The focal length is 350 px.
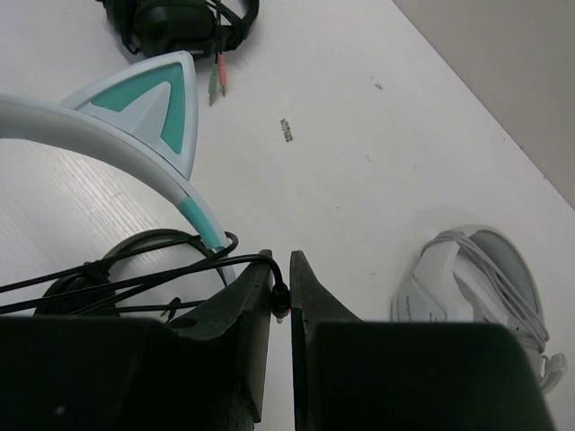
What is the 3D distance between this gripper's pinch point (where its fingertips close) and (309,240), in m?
0.262

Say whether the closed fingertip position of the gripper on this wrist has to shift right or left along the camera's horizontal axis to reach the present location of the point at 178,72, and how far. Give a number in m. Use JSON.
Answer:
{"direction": "left", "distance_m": 0.040}

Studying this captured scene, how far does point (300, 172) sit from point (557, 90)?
1.252ft

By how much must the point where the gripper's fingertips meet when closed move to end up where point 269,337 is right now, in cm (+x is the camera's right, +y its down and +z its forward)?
(-2.1, 11.1, 21.8)

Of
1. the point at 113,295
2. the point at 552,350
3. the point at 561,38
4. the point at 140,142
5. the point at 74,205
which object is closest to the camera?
the point at 140,142

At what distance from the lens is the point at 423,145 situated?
503mm

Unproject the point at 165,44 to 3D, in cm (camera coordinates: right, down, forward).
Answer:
(-13.5, -17.6, 36.4)

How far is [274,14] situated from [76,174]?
0.327m

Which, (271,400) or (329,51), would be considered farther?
(329,51)

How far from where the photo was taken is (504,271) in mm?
447

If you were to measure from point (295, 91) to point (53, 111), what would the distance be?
368 mm

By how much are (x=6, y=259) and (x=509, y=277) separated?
1.810ft

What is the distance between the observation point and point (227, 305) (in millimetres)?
85

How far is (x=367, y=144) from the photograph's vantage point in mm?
472

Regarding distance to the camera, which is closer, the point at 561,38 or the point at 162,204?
the point at 162,204

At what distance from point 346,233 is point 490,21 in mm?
365

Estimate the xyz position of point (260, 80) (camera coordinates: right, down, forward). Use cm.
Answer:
(-4.5, -16.8, 44.4)

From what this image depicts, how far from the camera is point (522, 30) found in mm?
467

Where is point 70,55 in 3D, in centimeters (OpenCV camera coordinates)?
(-24.3, -17.1, 37.7)

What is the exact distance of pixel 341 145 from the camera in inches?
18.04

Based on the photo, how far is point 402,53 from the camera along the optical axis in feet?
1.762

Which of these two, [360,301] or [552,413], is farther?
[552,413]

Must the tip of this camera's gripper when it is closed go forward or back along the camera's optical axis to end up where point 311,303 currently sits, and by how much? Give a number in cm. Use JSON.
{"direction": "back", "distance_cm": 6.2}

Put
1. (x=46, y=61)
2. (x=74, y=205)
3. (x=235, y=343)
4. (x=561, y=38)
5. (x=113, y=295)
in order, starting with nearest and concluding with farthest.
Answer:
(x=235, y=343)
(x=113, y=295)
(x=74, y=205)
(x=46, y=61)
(x=561, y=38)

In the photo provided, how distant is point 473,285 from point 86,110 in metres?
0.481

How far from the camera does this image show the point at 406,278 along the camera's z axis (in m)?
0.438

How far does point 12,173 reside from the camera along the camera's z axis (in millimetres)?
331
